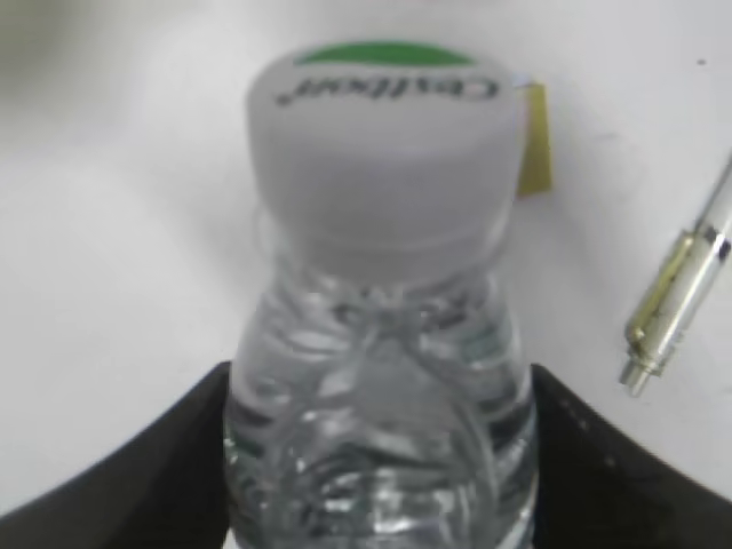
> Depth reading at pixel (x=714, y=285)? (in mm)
Roughly 198 millimetres.
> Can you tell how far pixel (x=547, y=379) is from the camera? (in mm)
Roughly 109 millimetres.
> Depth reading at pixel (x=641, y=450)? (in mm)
Roughly 83 millimetres.
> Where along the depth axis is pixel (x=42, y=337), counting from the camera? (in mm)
Roughly 202 millimetres.
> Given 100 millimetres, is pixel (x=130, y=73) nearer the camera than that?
Nope.
